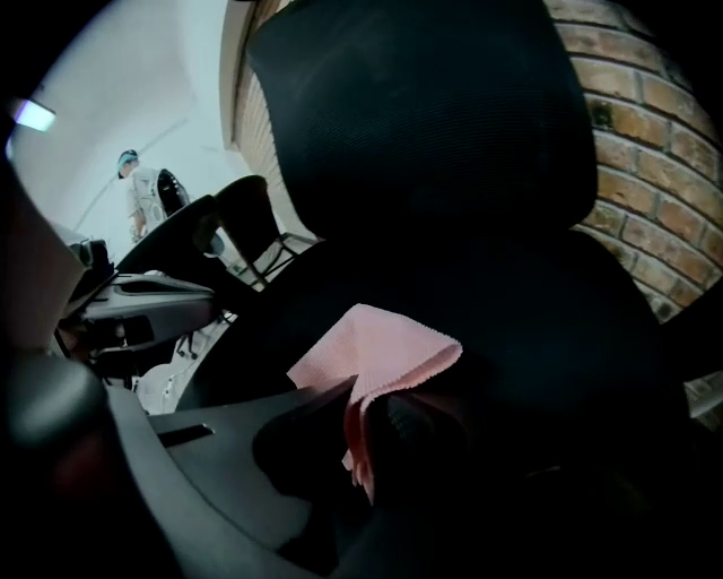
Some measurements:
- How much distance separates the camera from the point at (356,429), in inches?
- 3.6in
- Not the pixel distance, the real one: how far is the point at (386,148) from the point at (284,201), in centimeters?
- 168.4cm
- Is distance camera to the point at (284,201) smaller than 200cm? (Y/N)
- Y
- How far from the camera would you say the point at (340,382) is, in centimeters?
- 9.5cm
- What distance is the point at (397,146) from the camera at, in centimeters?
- 18.4cm
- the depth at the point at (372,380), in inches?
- 3.8in
